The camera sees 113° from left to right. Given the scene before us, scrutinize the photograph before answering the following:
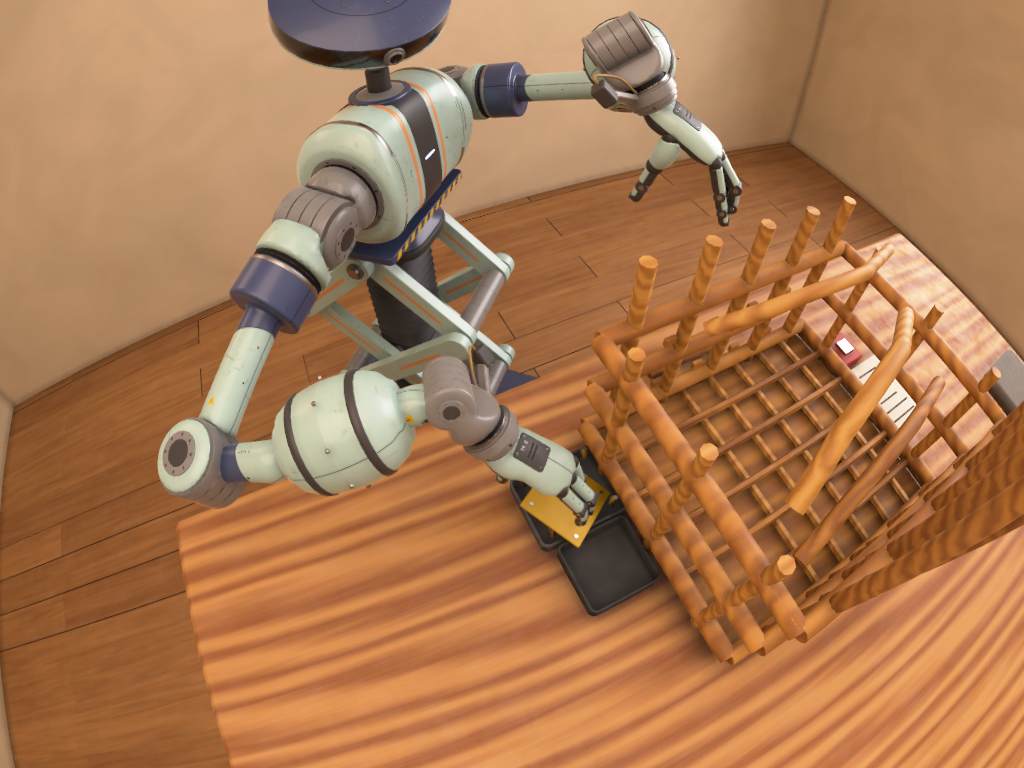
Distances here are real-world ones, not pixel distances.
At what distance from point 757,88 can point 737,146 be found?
1.322ft

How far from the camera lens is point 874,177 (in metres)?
2.377

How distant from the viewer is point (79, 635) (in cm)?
120.6

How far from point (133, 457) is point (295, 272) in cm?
162.0

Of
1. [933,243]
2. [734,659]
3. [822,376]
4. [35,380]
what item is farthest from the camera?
[933,243]

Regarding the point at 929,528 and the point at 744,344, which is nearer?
the point at 929,528

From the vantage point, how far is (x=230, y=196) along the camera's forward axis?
5.695 feet

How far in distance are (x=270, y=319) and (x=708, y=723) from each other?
780mm

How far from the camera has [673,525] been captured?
1.913 ft

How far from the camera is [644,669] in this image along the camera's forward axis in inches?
24.32

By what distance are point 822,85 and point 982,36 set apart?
1140 millimetres

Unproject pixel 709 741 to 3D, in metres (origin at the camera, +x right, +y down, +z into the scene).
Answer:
(0.265, 0.479, 0.550)

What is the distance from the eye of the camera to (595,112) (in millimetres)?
2190

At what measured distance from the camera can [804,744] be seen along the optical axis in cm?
52.7

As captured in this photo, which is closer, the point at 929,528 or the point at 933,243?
the point at 929,528

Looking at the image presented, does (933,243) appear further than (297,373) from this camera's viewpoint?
Yes

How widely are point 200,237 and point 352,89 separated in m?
0.845

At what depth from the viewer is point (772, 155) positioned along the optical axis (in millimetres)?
2744

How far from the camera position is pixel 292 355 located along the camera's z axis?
1.880 metres

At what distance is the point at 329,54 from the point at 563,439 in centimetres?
67.0

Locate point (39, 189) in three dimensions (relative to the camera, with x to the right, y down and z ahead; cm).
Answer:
(-172.7, -71.1, 125.3)

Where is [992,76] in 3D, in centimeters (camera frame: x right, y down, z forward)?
(228.0, -145.9, 139.8)

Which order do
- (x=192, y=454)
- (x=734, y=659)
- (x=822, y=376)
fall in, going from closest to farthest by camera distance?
(x=192, y=454), (x=734, y=659), (x=822, y=376)
